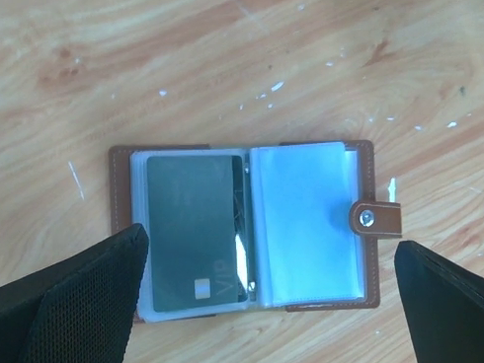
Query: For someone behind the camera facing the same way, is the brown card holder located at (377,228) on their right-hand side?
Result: Yes.
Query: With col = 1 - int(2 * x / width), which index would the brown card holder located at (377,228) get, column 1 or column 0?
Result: Column 0.
